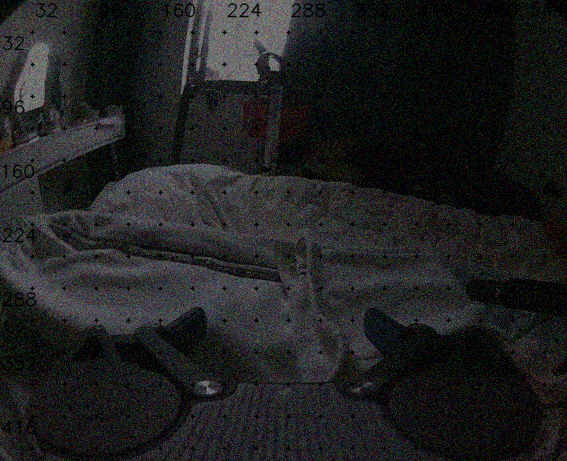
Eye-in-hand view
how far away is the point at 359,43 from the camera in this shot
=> 122 cm
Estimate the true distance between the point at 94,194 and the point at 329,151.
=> 176 cm
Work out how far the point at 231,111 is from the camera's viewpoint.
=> 157 cm
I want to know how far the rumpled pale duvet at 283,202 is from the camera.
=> 59 cm
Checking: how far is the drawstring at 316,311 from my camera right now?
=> 26 cm
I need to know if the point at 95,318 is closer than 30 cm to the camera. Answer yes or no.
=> yes
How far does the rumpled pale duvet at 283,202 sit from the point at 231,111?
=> 132 cm
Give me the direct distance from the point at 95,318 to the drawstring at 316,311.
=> 22 cm
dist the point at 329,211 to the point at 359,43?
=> 136 cm
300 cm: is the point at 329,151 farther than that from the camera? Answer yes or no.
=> no
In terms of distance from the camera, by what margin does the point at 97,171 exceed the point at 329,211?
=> 94 cm
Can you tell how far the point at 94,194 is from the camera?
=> 163 cm
